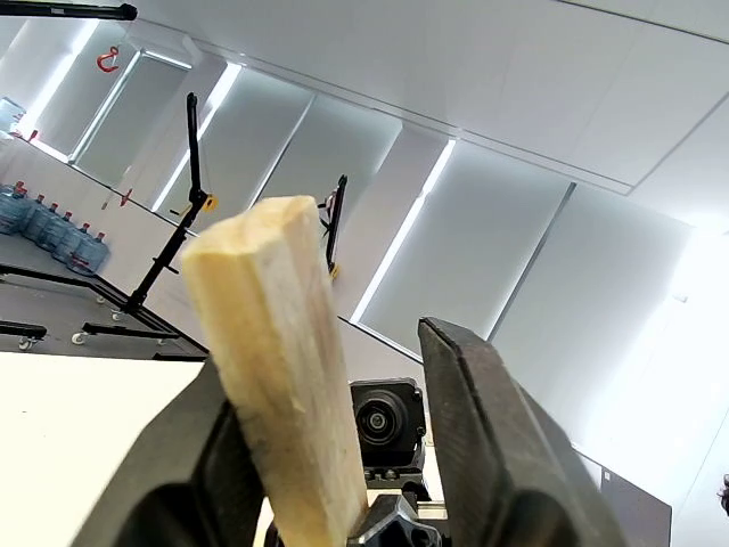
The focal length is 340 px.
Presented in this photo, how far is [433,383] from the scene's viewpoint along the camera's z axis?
0.275ft

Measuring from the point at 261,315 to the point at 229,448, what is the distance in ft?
0.08

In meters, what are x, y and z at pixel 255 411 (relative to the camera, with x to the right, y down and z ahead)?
(-0.020, 0.021, 0.063)

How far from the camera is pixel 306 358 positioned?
0.07m

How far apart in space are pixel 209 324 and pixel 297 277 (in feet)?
0.06

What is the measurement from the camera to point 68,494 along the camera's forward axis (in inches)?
11.58

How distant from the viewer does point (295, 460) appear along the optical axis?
67mm

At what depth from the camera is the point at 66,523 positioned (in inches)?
10.57

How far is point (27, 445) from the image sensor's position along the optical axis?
31.7 centimetres

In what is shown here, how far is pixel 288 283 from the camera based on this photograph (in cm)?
6.3

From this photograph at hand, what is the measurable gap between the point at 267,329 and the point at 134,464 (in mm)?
30

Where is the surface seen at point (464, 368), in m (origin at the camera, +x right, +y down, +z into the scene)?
(0.020, 0.014, 0.068)

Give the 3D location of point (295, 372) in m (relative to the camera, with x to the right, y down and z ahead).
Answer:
(-0.012, 0.013, 0.063)

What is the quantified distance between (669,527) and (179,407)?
3.874 ft

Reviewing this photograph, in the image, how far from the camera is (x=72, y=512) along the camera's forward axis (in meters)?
0.28

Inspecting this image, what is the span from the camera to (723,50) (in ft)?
4.50
